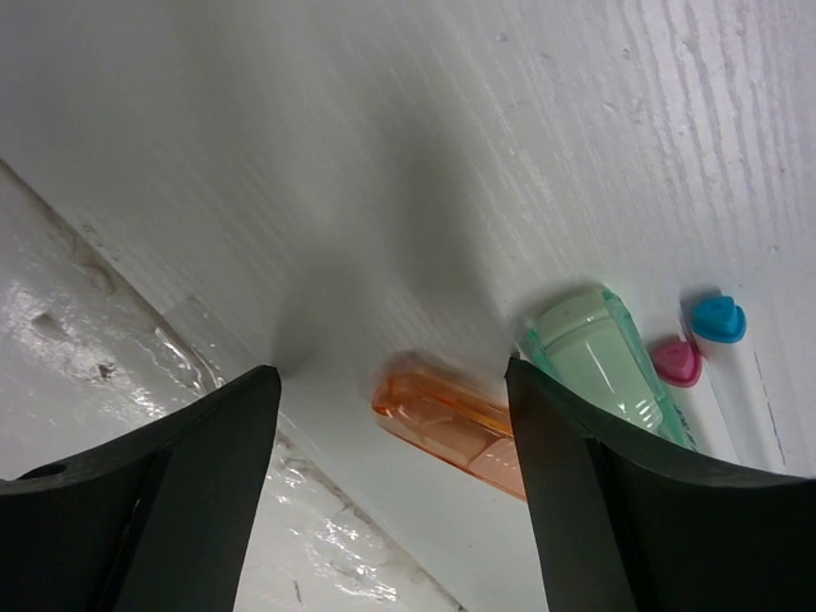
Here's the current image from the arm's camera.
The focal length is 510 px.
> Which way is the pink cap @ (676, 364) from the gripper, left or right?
right
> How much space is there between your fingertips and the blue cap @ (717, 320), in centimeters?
8.9
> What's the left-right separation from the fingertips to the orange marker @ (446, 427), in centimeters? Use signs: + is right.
+1.6
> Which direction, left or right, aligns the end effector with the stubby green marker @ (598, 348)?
right
